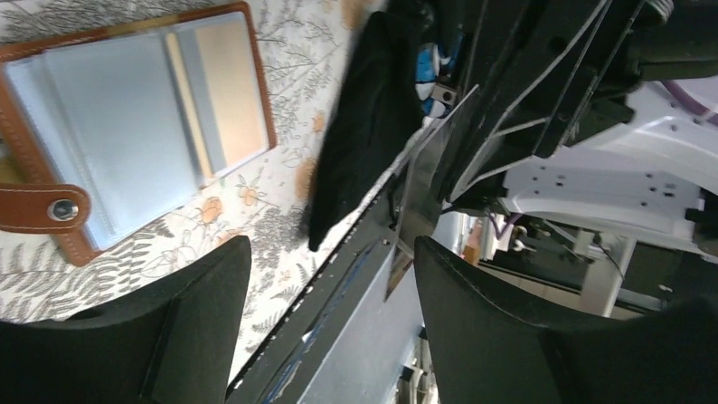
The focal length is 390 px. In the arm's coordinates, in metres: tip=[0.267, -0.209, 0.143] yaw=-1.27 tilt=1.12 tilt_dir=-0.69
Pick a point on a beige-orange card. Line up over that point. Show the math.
Beige-orange card: pixel (230, 87)
Going straight down, the gripper lands at: (141, 186)
Offset right in the image ≈ 0.068 m
Offset up in the image ≈ 0.045 m
Image right, in the arm's axes = (cos(yaw), sin(yaw)) = (cos(-1.27), sin(-1.27)) = (0.296, -0.955)
Image up, in the arm's axes = (-sin(yaw), cos(yaw)) = (0.955, 0.296)
Move = offset right * image right + offset up * image up = 0.068 * (0.296, -0.955) + 0.045 * (0.955, 0.296) = (0.063, -0.052) m
Target = tip + move = (0.267, -0.209) + (0.063, -0.052) = (0.330, -0.261) m
Distance to move = sqrt(0.063^2 + (-0.052)^2) = 0.082 m
Lined up before the move (within 0.02 m)? 0.082 >= 0.02, so no
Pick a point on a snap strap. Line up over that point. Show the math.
Snap strap: pixel (31, 206)
Going straight down, the gripper lands at: (141, 186)
Offset right in the image ≈ -0.052 m
Offset up in the image ≈ 0.008 m (as if seen from straight overhead; perspective puts the point's pixel below the landing spot)
Image right, in the arm's axes = (cos(yaw), sin(yaw)) = (cos(-1.27), sin(-1.27)) = (0.296, -0.955)
Image up, in the arm's axes = (-sin(yaw), cos(yaw)) = (0.955, 0.296)
Move = offset right * image right + offset up * image up = -0.052 * (0.296, -0.955) + 0.008 * (0.955, 0.296) = (-0.008, 0.052) m
Target = tip + move = (0.267, -0.209) + (-0.008, 0.052) = (0.259, -0.157) m
Distance to move = sqrt((-0.008)^2 + 0.052^2) = 0.053 m
Lined up before the move (within 0.02 m)? 0.053 >= 0.02, so no
